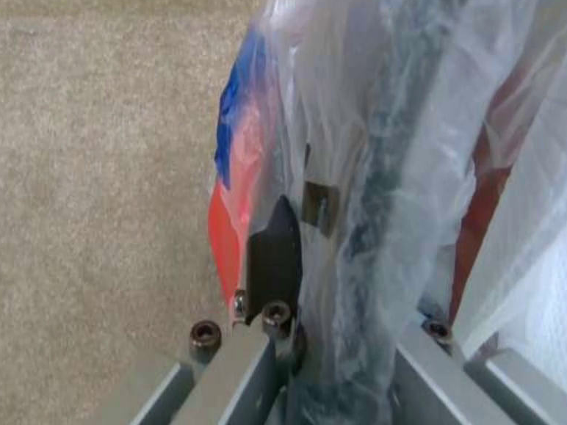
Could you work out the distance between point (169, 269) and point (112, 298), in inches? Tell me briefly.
Point (169, 269) and point (112, 298) sit about 2.6 inches from each other.
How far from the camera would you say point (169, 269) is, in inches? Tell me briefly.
The picture puts point (169, 269) at a depth of 15.4 inches.
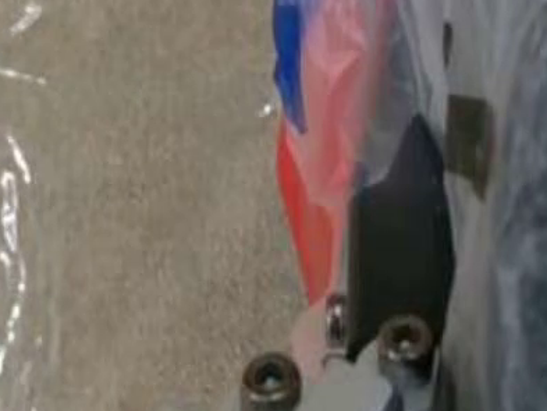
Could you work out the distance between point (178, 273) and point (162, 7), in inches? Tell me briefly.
Point (178, 273) and point (162, 7) sit about 5.0 inches from each other.
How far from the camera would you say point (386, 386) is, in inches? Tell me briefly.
The picture puts point (386, 386) at a depth of 3.6 inches.
